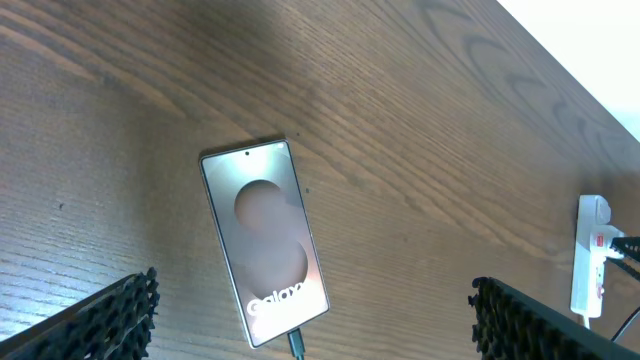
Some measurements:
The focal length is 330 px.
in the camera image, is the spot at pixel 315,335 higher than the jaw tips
No.
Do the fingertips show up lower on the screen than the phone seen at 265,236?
Yes.
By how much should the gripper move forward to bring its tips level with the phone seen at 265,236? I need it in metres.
Roughly 0.153 meters ahead of the tips.
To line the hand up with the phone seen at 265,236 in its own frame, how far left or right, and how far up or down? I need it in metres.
The gripper should go 0.047 meters left and 0.090 meters down.
